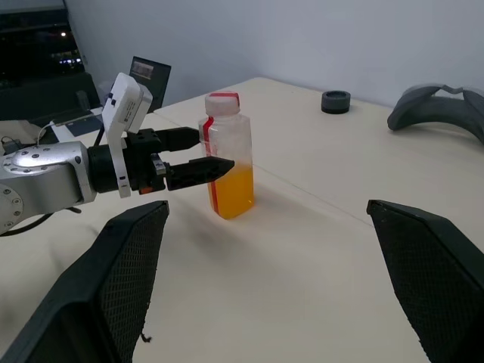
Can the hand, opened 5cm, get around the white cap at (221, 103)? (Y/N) Y
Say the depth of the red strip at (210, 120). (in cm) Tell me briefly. Seen from the camera, the red strip at (210, 120) lies at a depth of 32.9cm.
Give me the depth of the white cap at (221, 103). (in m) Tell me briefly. Seen from the camera, the white cap at (221, 103) lies at a depth of 0.317m.
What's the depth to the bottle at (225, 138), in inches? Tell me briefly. The distance between the lens and the bottle at (225, 138) is 13.1in.
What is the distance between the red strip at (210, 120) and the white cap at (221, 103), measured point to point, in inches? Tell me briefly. distance from the red strip at (210, 120) to the white cap at (221, 103) is roughly 0.9in
